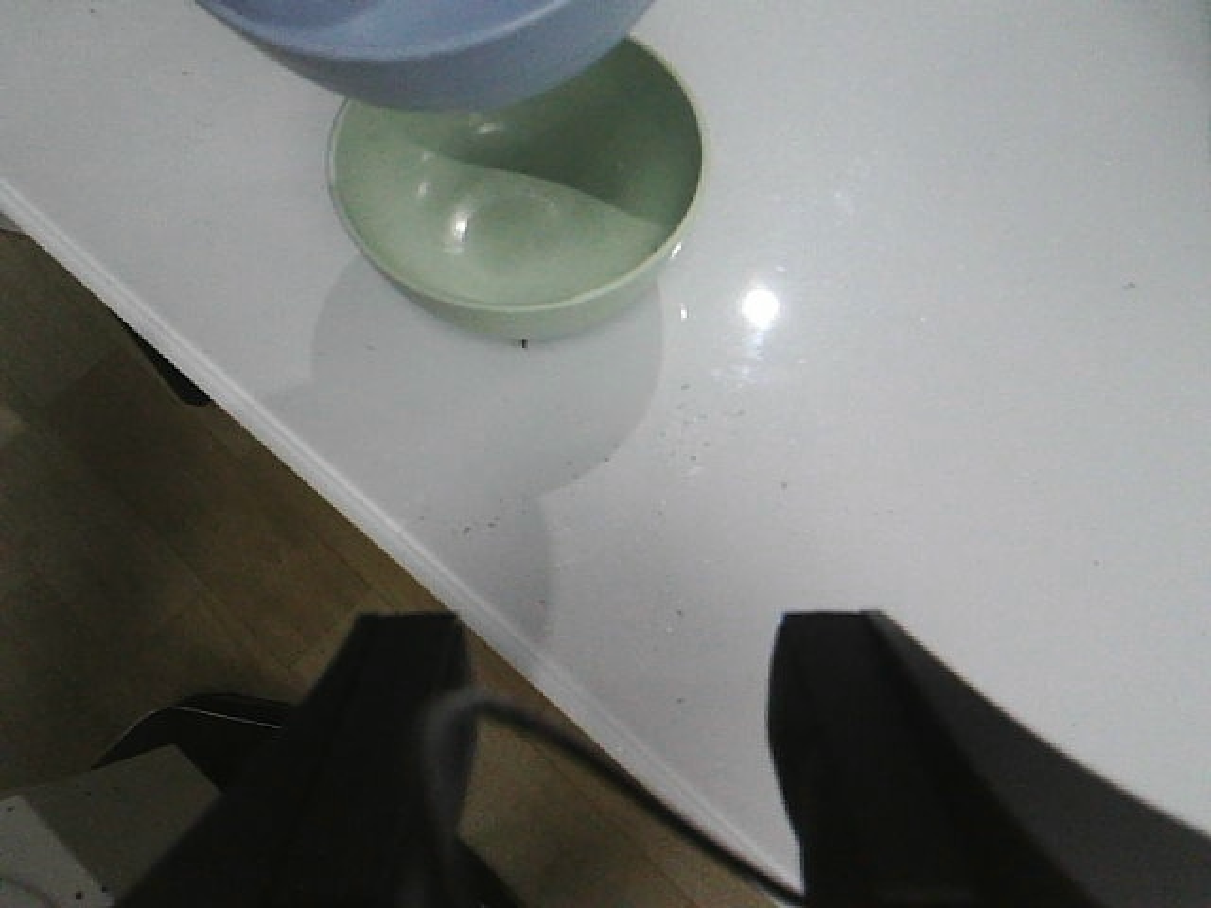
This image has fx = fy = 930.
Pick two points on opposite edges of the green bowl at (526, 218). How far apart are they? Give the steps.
True size ≈ 12.0 cm
Edge pixels: (356, 240), (700, 165)
Apparent size = √((700 − 356)² + (240 − 165)²) = 352 px
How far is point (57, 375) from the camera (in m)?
1.129
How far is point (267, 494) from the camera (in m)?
1.069
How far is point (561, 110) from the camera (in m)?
0.368
